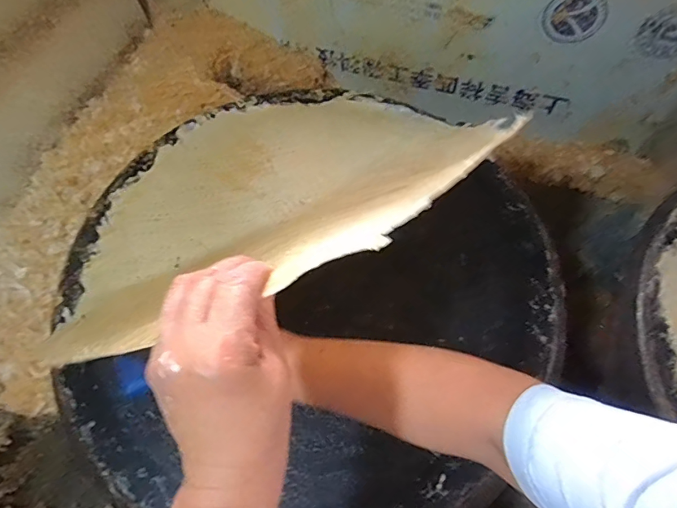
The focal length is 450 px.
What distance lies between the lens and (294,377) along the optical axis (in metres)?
0.396

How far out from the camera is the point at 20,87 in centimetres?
70.4

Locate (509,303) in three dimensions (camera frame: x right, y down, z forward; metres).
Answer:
(0.205, 0.059, 0.539)

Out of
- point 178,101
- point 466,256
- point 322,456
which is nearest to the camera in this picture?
point 322,456

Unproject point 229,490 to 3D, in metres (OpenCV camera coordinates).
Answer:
(-0.050, 0.109, 0.207)

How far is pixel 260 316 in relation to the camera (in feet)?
0.771

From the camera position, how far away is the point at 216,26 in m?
0.857

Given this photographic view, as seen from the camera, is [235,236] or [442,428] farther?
[235,236]

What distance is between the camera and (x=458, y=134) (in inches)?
23.40

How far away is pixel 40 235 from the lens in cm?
74.4

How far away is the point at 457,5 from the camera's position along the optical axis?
0.769 metres

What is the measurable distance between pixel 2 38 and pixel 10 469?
2.289ft

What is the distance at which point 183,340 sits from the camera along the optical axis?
20.9cm

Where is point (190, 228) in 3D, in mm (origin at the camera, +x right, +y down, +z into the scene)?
(-197, -34, 600)

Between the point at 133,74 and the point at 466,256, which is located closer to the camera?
the point at 466,256

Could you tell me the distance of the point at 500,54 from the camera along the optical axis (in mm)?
826

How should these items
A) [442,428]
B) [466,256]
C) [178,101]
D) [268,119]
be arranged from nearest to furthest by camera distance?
[442,428]
[466,256]
[268,119]
[178,101]

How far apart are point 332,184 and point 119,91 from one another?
0.491 meters

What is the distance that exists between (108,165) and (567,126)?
872 mm

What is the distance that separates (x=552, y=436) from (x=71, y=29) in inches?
35.50

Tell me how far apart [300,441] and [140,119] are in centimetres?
62.0

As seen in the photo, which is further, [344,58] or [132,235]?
[344,58]

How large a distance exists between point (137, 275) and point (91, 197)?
0.841ft
